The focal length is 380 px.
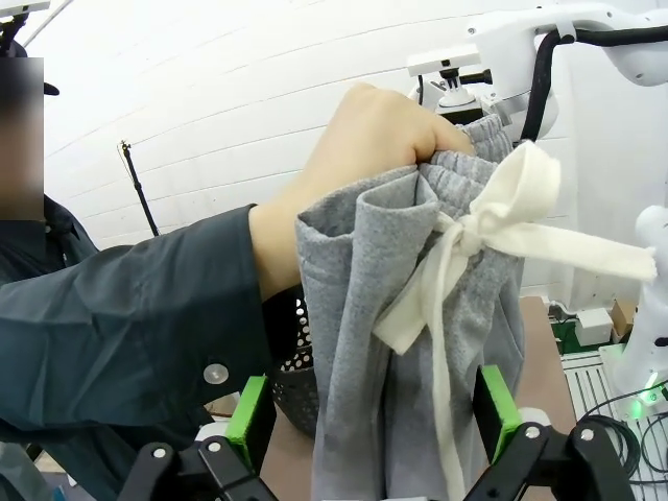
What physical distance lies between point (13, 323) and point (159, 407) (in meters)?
0.115

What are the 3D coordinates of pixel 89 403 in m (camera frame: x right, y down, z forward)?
(-0.142, 0.086, 0.175)

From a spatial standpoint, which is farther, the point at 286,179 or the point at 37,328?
the point at 286,179

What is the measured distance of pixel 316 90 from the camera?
5.231 feet

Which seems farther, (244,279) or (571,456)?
(244,279)

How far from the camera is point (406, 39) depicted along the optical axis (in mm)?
1401

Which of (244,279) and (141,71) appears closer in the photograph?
(244,279)

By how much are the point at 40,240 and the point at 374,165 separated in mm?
460

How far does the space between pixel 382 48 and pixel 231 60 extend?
720mm

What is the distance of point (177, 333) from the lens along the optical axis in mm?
170

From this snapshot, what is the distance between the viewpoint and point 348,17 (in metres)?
1.404

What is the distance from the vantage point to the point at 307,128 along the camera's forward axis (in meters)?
1.692

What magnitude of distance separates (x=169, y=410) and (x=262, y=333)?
0.072 metres

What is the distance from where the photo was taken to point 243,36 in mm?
1526

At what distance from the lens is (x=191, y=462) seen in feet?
0.295

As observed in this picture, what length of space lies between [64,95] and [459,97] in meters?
2.600

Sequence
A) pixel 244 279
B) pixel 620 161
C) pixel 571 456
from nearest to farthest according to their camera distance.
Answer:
pixel 571 456
pixel 244 279
pixel 620 161

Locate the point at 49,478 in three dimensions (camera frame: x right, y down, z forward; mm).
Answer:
(-1659, 1307, 1462)

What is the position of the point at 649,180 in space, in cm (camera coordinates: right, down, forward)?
(150.6, -35.9, 130.7)

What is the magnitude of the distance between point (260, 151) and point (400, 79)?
761 millimetres

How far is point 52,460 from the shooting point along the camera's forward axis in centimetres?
157.9

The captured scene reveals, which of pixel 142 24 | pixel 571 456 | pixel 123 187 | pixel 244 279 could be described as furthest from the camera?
pixel 123 187

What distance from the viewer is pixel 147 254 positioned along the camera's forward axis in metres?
0.180
